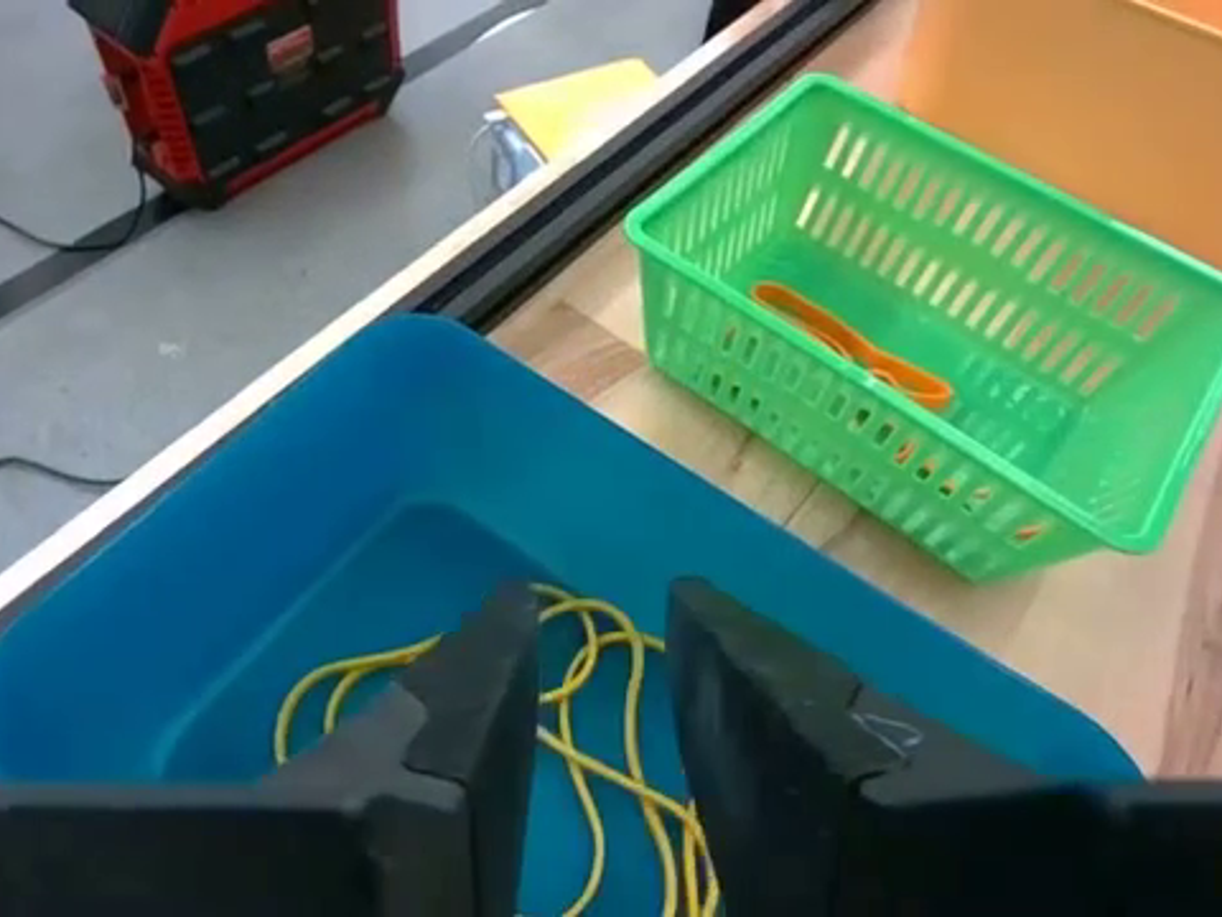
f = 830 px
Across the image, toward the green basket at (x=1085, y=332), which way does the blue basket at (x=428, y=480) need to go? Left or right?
right
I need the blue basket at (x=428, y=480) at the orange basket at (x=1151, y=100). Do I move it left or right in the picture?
right
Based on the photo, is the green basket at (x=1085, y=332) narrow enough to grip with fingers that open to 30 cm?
yes
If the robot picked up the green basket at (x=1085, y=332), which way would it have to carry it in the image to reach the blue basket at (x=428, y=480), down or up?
down
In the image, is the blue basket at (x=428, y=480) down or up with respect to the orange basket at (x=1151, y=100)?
down
